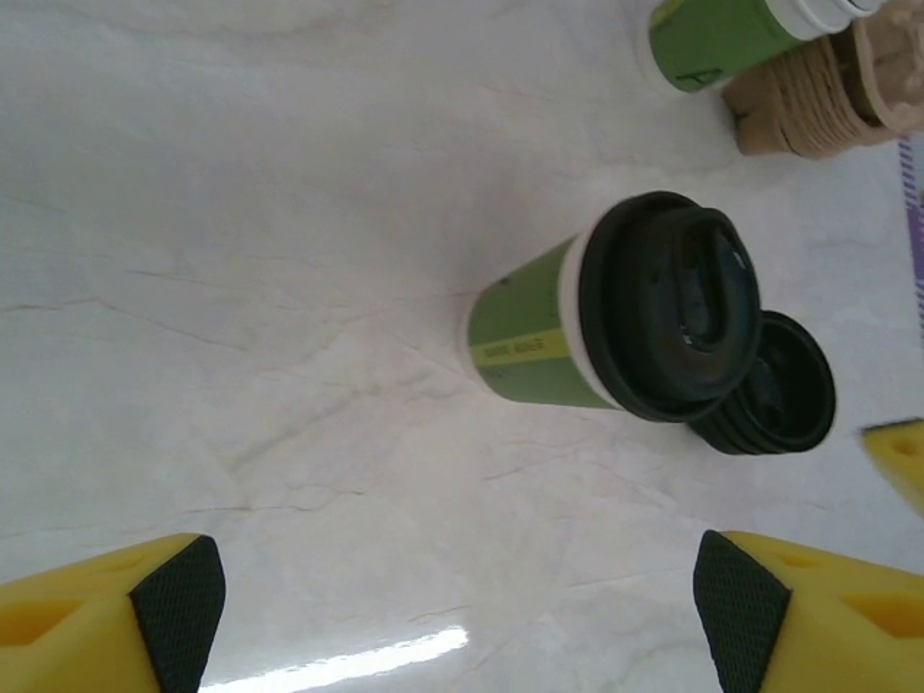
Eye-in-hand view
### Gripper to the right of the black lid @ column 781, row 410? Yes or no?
no

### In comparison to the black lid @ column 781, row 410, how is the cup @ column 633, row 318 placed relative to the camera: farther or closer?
closer

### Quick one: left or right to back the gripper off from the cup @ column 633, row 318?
left

